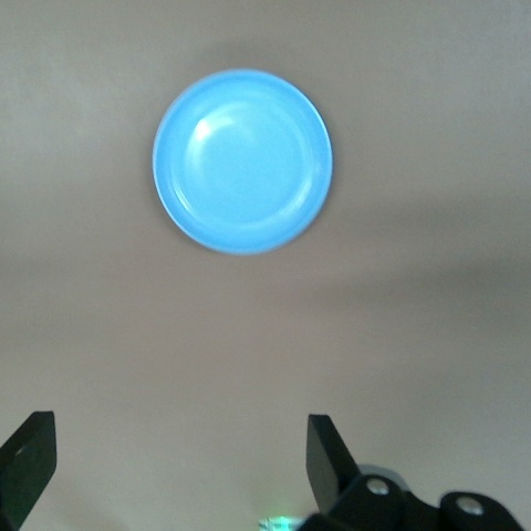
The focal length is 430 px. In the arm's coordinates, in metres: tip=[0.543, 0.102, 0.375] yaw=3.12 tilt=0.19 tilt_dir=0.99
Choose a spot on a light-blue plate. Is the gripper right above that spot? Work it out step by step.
Light-blue plate: at (241, 152)
Spot straight below the gripper: (232, 234)
Gap right in the image ~ 0.011 m
Gap up in the image ~ 0.095 m
Image right, in the arm's axes = (cos(yaw), sin(yaw)) = (cos(3.12), sin(3.12)) = (-1.000, 0.022)
Image up, in the arm's axes = (-sin(yaw), cos(yaw)) = (-0.022, -1.000)
Move = gap right * image right + gap up * image up = 0.011 * (-1.000, 0.022) + 0.095 * (-0.022, -1.000) = (-0.013, -0.095) m
Goal = tip + move = (0.543, 0.102) + (-0.013, -0.095) = (0.530, 0.007) m
Distance to move = sqrt((-0.013)**2 + (-0.095)**2) = 0.096 m
Lined up (within 0.02 m)? 0.096 >= 0.02, so no
